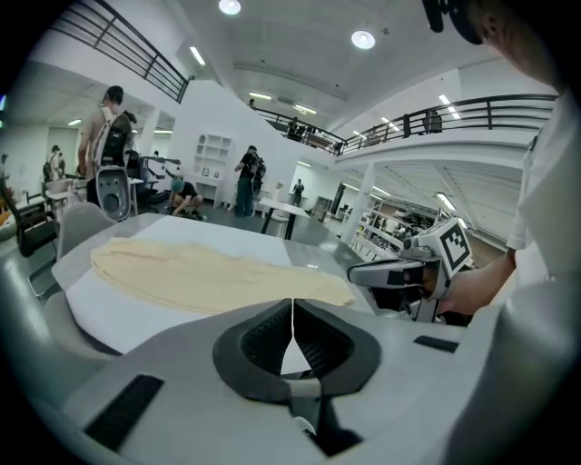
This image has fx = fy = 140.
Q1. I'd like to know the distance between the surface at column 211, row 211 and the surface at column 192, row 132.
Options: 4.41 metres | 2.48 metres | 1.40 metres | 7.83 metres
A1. 2.48 metres

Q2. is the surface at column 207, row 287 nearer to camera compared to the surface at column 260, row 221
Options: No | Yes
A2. Yes

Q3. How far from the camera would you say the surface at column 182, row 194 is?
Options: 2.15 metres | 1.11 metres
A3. 2.15 metres

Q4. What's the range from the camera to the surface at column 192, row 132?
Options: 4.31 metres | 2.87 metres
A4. 2.87 metres

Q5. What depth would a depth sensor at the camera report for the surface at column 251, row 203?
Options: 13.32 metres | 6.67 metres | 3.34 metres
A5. 3.34 metres

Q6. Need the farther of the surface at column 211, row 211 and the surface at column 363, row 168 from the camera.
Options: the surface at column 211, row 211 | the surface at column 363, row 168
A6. the surface at column 363, row 168

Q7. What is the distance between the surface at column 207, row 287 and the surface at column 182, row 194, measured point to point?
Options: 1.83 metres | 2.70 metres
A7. 2.70 metres

